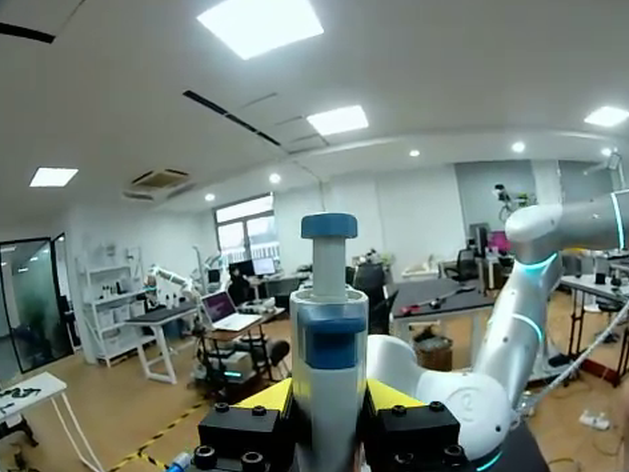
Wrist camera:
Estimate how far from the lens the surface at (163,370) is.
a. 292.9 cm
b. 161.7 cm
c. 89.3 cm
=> a
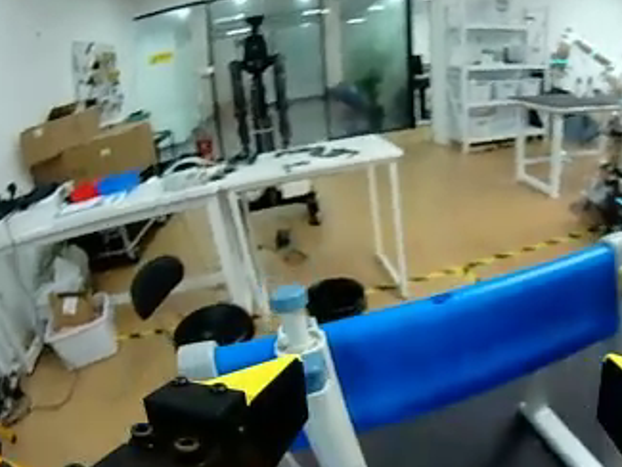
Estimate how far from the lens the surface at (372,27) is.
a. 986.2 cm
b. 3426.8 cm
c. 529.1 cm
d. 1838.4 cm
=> c
